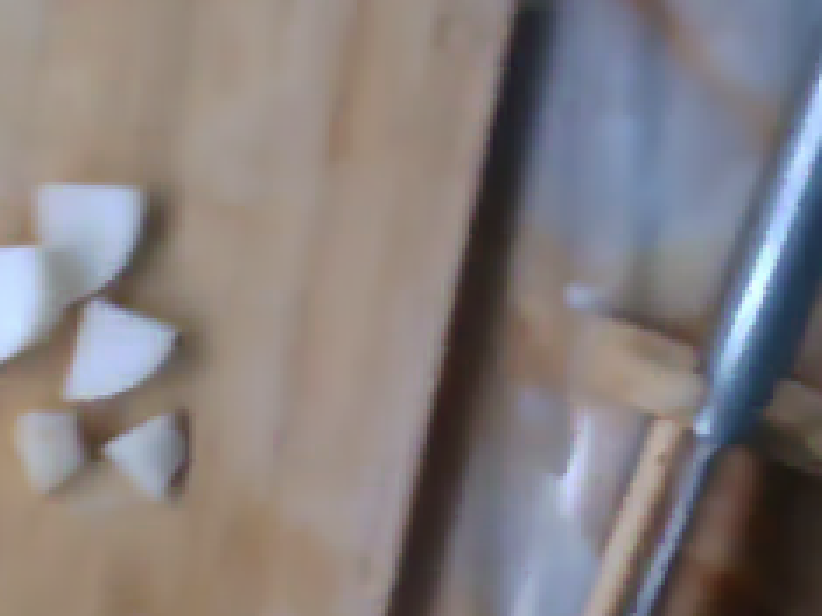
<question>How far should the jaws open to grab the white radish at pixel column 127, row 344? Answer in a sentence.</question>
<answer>That'd be about 0.8 inches.</answer>
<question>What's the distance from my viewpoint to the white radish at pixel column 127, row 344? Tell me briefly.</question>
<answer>Looks like 16.1 inches.</answer>
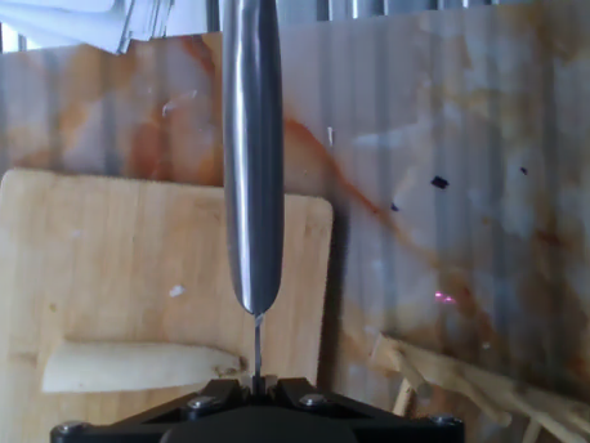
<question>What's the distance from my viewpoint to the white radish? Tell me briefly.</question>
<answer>Looks like 15.9 inches.</answer>
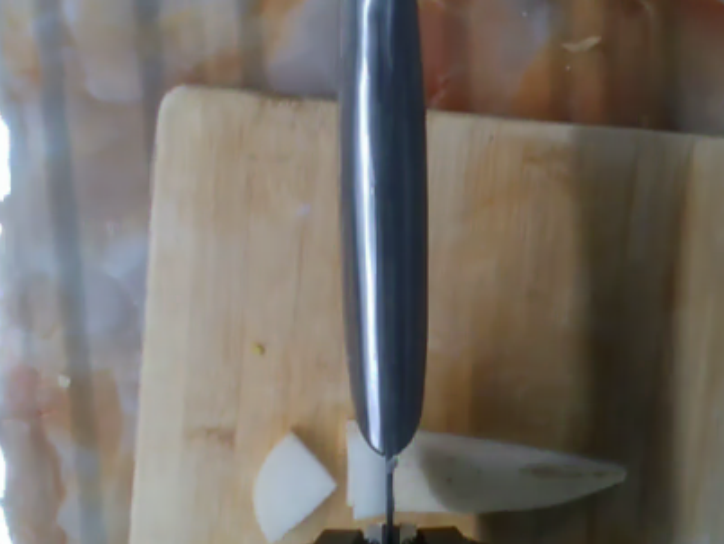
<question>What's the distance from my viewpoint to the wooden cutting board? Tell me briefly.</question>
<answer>Looks like 12.0 inches.</answer>
